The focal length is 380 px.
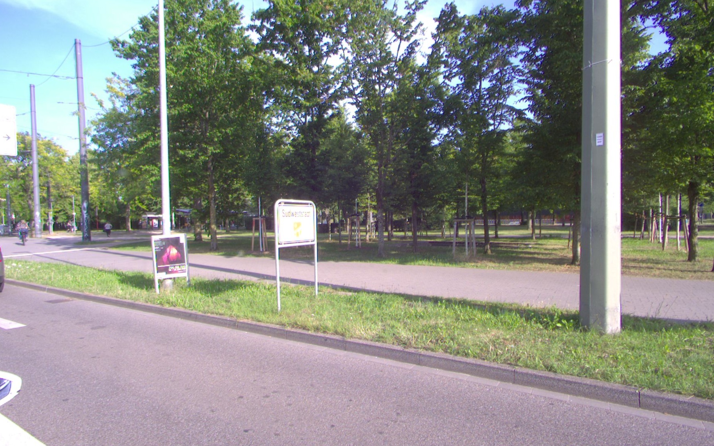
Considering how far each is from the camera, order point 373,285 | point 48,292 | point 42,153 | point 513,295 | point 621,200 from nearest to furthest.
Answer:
point 621,200 → point 513,295 → point 373,285 → point 48,292 → point 42,153

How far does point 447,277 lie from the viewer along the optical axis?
28.3 ft

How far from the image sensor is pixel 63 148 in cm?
4505

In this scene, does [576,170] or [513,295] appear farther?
[576,170]

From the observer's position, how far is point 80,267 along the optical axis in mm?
12097

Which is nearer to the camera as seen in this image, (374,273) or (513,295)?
(513,295)

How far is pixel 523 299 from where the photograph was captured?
21.4 ft

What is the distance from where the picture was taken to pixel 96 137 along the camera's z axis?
2374 centimetres

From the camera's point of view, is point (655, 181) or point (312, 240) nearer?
point (312, 240)

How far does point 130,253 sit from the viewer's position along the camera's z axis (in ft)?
55.7

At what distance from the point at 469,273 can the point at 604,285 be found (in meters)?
4.58

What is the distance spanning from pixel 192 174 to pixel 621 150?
65.3 ft

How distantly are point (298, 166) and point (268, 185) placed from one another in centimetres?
287

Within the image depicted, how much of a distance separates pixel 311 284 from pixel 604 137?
5.95 m

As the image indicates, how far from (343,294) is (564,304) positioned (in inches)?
146

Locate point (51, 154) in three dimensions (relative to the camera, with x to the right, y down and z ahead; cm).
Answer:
(-3319, -718, 4191)

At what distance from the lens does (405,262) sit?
11423 mm

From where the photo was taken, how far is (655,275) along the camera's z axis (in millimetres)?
8339

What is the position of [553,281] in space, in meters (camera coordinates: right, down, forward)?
(4.05, 1.17, 7.82)

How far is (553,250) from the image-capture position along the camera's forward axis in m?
15.6

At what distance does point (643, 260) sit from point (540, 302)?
316 inches

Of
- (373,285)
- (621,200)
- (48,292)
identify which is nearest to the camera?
(621,200)

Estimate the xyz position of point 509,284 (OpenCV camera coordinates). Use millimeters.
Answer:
(3091, 1196, 7707)
